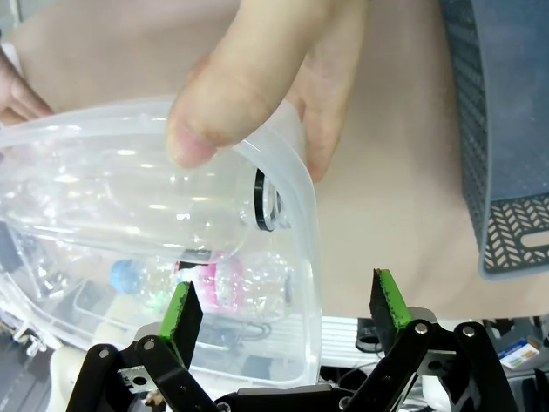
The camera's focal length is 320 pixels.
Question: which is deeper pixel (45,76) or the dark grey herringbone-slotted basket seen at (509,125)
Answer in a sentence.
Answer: Between pixel (45,76) and the dark grey herringbone-slotted basket seen at (509,125), the more distant from the lens is pixel (45,76).

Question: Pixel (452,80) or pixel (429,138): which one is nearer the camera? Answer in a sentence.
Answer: Weighing pixel (452,80) against pixel (429,138) for camera distance, the nearer is pixel (452,80).

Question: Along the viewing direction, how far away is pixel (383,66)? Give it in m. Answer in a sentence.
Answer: Pixel (383,66) is at a depth of 0.290 m.

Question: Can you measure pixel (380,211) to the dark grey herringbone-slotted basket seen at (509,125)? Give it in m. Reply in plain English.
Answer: Straight-line distance, pixel (380,211) to the dark grey herringbone-slotted basket seen at (509,125): 0.198 m.

